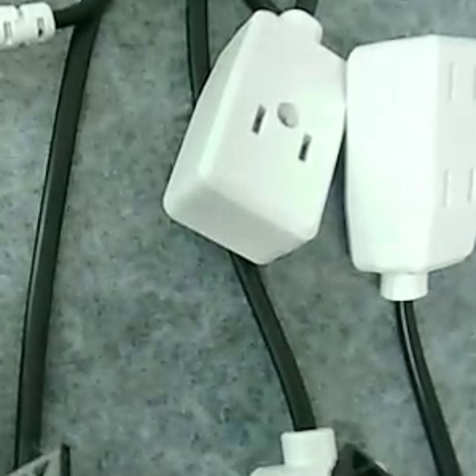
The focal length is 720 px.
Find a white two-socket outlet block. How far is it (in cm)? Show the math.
Position in the image: (421, 91)
Opposite edges: (415, 298), (420, 37)
Apparent size = √((420 - 415)² + (298 - 37)²) = 261 px
True size ≈ 5.7 cm
Depth = focal length × true size / apparent size = 720 × 5.7 / 261 = 15.7 cm
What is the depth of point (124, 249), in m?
0.171
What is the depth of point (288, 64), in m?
0.157
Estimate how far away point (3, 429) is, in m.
0.161
